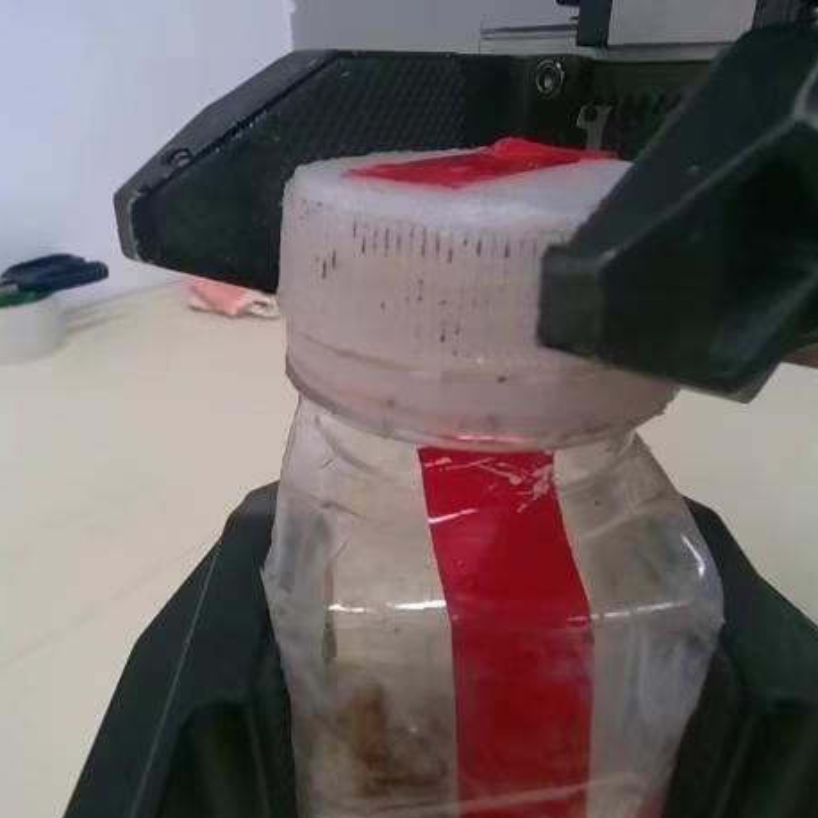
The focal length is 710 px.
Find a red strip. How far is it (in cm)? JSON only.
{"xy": [511, 581], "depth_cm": 5.7}
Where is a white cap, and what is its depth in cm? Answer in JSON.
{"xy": [408, 277], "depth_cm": 5.6}
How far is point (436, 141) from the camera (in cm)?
8.8
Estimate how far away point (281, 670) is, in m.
0.062
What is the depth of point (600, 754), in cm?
6.0
